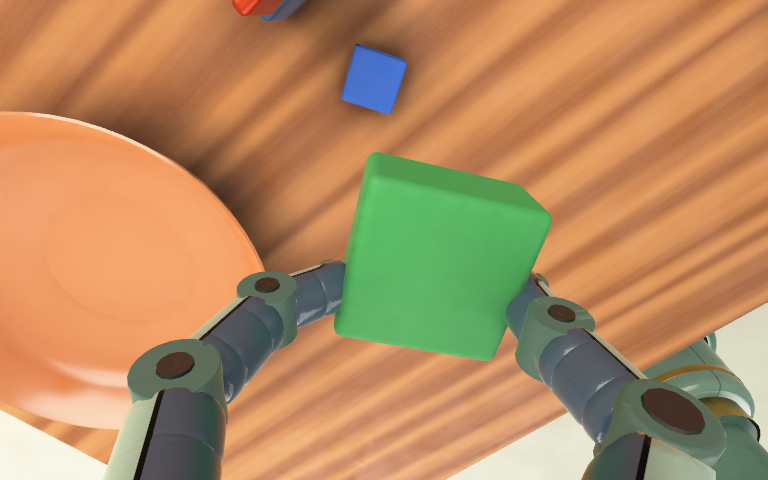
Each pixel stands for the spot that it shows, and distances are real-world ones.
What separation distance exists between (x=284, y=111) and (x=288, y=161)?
0.036m

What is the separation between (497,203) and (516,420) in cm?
45.5

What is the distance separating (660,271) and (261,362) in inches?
16.22

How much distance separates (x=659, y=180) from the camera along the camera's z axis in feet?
1.126

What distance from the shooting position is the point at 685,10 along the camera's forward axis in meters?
0.287

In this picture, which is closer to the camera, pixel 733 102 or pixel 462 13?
pixel 462 13

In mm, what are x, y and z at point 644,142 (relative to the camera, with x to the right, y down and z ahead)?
(198, -74, 328)

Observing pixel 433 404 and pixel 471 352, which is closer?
pixel 471 352

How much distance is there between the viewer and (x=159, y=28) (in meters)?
0.278

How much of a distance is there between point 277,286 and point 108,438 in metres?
0.501

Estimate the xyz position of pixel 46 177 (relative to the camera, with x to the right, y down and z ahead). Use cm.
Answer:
(-23.8, -4.4, 30.5)

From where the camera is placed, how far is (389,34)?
28.5 cm

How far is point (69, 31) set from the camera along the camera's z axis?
10.87 inches

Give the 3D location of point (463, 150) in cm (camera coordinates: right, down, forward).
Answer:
(6.0, -6.7, 32.4)

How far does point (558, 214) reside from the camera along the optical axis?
0.353 meters

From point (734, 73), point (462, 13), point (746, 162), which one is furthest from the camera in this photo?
point (746, 162)

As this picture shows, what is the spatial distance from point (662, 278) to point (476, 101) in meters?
0.241

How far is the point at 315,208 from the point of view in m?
0.341

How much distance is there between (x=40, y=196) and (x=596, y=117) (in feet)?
1.344

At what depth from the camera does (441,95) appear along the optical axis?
30.5 cm

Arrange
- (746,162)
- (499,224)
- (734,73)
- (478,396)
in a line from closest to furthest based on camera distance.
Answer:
1. (499,224)
2. (734,73)
3. (746,162)
4. (478,396)

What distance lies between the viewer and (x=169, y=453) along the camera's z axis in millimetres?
47

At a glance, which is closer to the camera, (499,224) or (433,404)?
(499,224)
